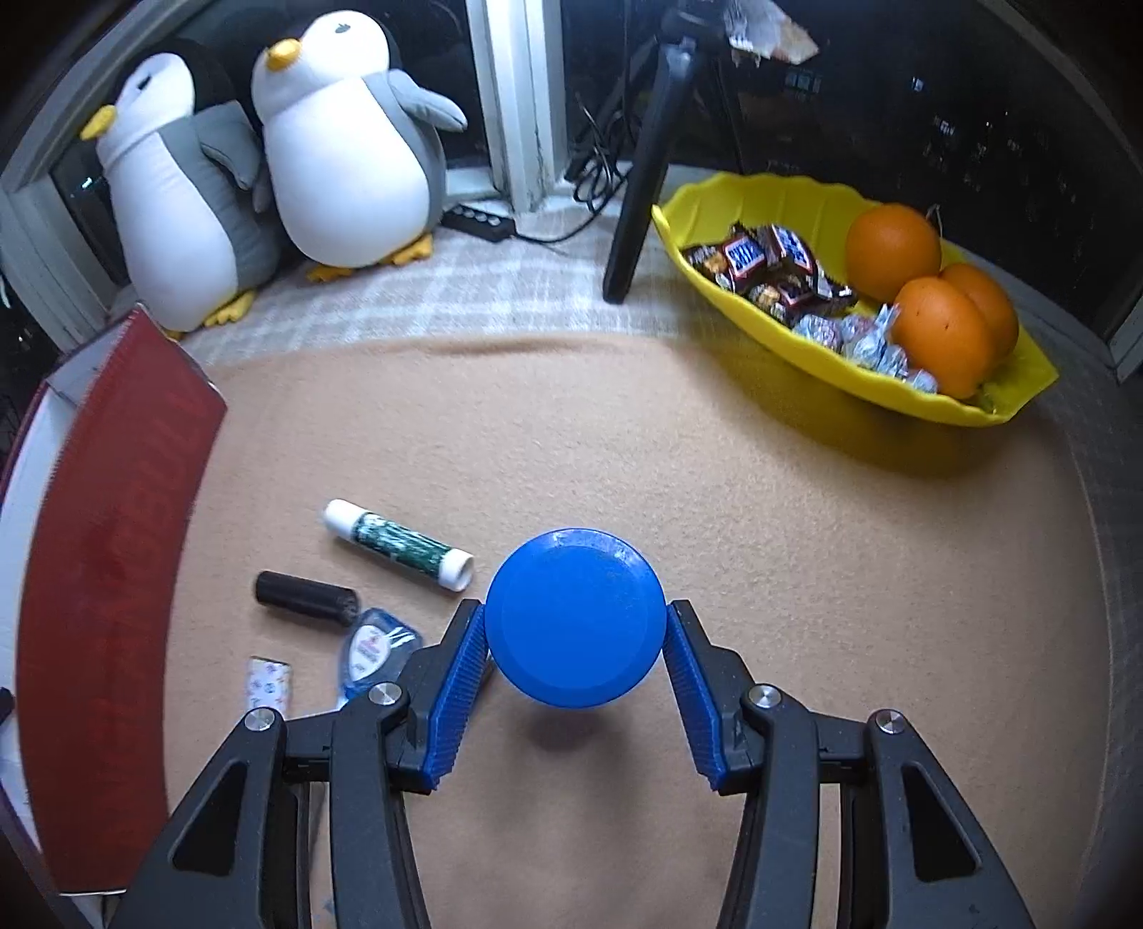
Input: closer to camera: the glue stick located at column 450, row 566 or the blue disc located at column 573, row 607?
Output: the blue disc
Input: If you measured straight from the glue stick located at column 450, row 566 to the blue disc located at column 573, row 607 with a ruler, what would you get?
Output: They're about 6.8 centimetres apart.
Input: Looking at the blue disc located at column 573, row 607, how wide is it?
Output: Around 4.7 centimetres, I'd say.
